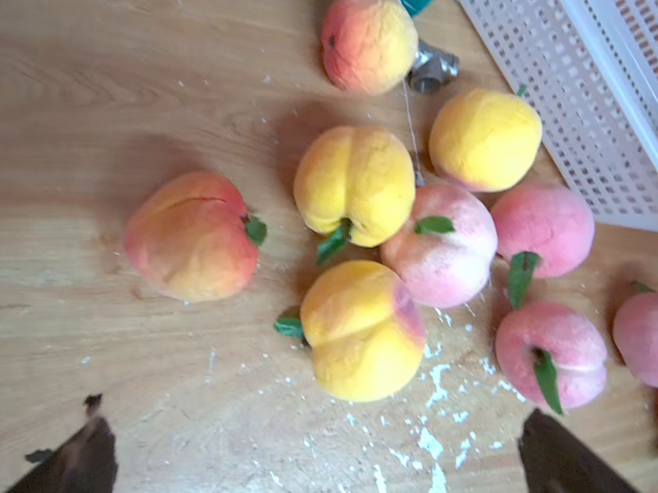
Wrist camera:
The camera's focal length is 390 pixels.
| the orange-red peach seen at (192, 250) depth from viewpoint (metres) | 0.203 |
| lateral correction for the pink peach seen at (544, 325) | right |
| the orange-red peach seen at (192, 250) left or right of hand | left |
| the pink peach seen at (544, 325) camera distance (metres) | 0.292 |
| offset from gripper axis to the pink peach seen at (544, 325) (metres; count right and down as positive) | 0.179, 0.112 |
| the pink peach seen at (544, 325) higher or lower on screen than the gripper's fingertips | higher |
